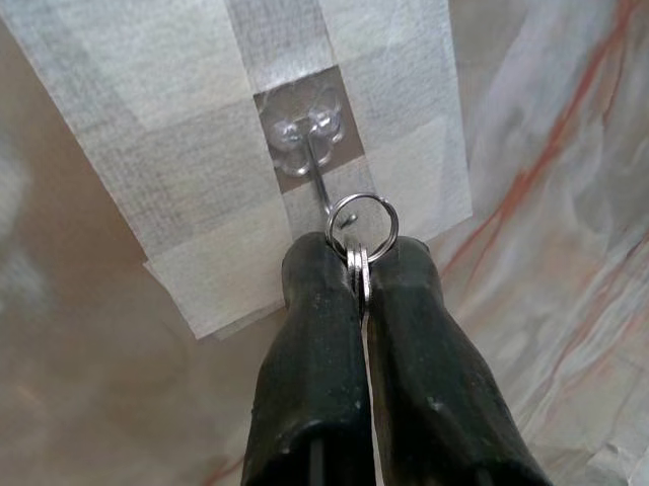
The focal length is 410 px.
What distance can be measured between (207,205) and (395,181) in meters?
0.057

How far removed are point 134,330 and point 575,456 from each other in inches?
25.02

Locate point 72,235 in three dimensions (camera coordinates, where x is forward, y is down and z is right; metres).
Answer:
(0.087, -0.001, -0.056)

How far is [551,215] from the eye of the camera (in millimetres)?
186

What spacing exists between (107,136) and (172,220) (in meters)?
0.023

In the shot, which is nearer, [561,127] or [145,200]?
[145,200]

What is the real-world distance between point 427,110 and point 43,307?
111mm

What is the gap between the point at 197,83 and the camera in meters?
0.085

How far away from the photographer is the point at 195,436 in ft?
0.455

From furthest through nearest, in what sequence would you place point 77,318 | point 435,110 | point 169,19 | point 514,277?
point 514,277
point 435,110
point 77,318
point 169,19

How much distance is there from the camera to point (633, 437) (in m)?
0.831

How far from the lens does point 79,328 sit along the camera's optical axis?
98 mm

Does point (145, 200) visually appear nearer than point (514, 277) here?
Yes

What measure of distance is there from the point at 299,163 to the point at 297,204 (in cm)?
1.2

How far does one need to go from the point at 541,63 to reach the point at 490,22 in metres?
0.031

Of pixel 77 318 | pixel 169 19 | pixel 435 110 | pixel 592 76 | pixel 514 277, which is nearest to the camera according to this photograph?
pixel 169 19

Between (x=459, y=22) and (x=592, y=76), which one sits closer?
(x=459, y=22)

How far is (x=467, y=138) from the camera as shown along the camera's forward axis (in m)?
0.133

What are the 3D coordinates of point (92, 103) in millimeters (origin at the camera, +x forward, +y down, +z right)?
(77, -26, -46)

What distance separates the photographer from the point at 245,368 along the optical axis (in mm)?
134

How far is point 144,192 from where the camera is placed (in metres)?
0.090

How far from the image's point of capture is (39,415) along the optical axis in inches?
4.12

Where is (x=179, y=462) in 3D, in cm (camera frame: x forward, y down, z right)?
(14.2, 7.8, -5.4)
